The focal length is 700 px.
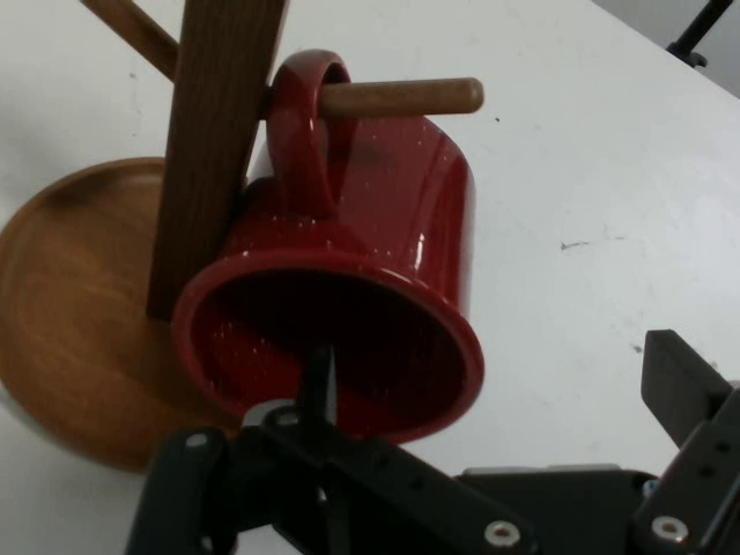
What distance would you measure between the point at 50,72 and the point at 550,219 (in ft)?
0.953

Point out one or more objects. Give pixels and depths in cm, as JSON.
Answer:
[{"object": "red mug", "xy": [382, 243], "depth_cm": 19.9}, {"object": "peg", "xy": [405, 95], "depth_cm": 18.6}]

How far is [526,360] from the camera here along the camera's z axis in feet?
1.195

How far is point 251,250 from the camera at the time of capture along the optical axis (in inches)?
7.68

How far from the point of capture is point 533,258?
406 mm

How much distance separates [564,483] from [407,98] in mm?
111

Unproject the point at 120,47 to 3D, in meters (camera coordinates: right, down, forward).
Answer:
(-0.137, -0.125, 0.386)

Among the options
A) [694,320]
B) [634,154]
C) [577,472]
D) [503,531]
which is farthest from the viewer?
[634,154]

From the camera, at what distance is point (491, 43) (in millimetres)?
508

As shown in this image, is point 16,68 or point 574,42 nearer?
point 16,68

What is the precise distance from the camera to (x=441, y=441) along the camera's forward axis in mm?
323

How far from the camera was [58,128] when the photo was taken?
345 mm

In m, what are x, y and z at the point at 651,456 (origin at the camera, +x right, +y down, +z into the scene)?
(0.142, 0.091, 0.358)

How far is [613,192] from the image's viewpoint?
462mm

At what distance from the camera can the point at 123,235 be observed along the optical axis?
0.306 metres

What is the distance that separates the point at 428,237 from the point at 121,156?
0.203 metres

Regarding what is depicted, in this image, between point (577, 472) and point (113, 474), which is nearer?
point (577, 472)

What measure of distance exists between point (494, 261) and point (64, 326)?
0.740 feet
